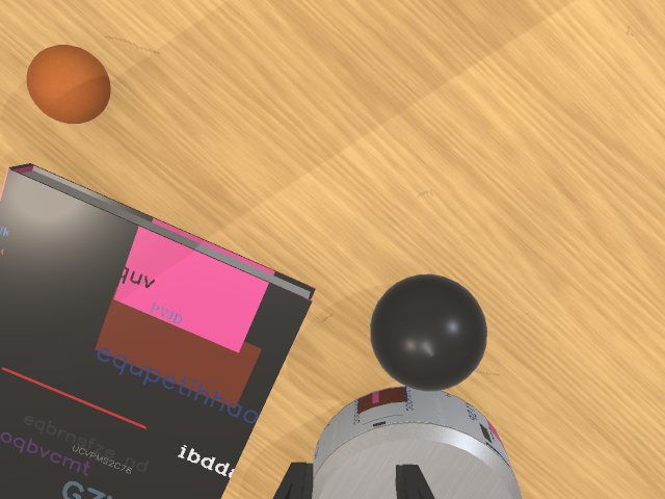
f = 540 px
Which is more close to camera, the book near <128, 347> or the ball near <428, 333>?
The ball.

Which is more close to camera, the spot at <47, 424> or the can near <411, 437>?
The can near <411, 437>.

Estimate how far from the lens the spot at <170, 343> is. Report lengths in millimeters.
Roughly 215 mm.

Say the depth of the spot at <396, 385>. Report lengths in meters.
Roughly 0.231 m.

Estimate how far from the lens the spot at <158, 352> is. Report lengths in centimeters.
Roughly 21.7 cm.

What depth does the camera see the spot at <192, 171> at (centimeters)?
Roughly 21.1 cm.

